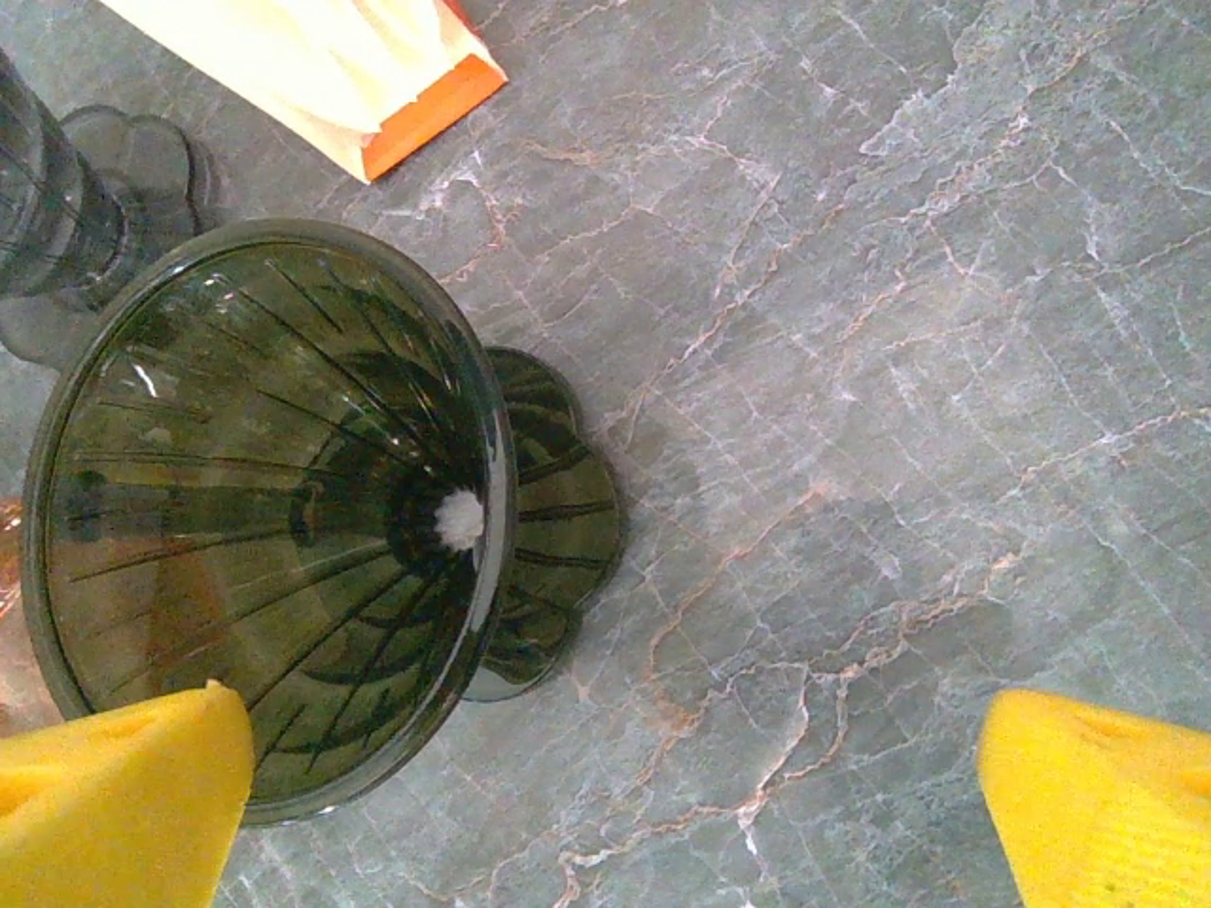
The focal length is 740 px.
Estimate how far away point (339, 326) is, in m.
0.15
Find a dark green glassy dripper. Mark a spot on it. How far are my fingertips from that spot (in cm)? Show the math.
Where the fingertips would meet: pixel (616, 726), depth ≈ 9.3 cm
Dark green glassy dripper: pixel (267, 513), depth ≈ 17.3 cm
Forward = object depth − fingertip depth = 17.3 − 9.3 = 8.0 cm
Right of the fingertips ≈ -8.2 cm
Down from the fingertips ≈ -2.0 cm
Distance = √(forward² + right² + down²) = √(8.0² + (-8.2)² + (-2.0)²) = 11.6 cm
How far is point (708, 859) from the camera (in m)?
0.18
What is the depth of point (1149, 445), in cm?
16.0
